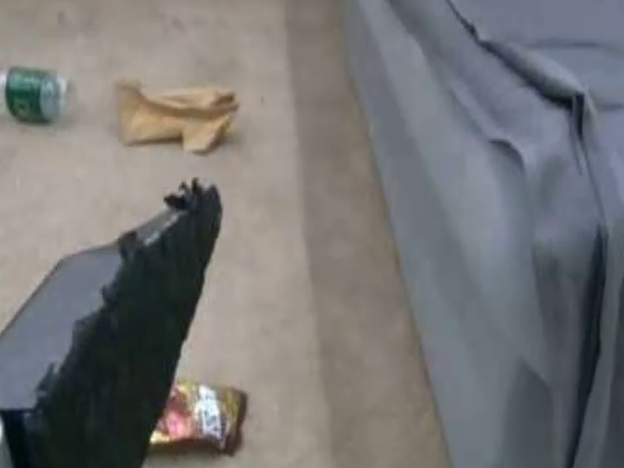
what depth is the spot at (587, 46) at
Measure in cm.
50.9 cm.
From the camera, how far is the spot at (459, 396)? Measure in cm.
56.5 cm.
Give me the range from the camera to the spot at (546, 131). Measure in cm.
38.5 cm.
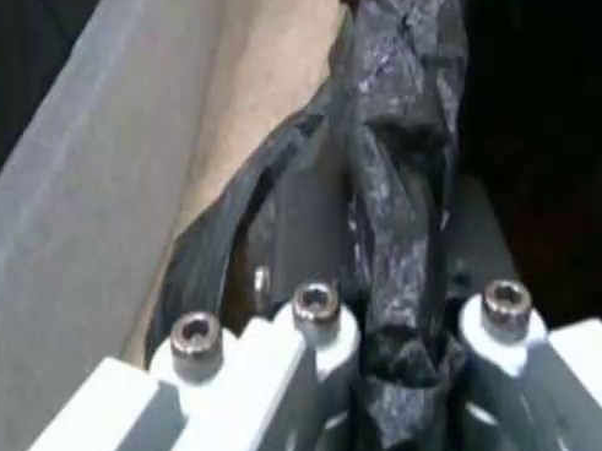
what depth is the spot at (141, 0) at
Measure in cm.
61.3 cm.
From the camera, how far is the spot at (130, 286)? Measure in cm.
58.4 cm.
Give me the range from the camera to the spot at (69, 204). Measure in cm.
50.0 cm.
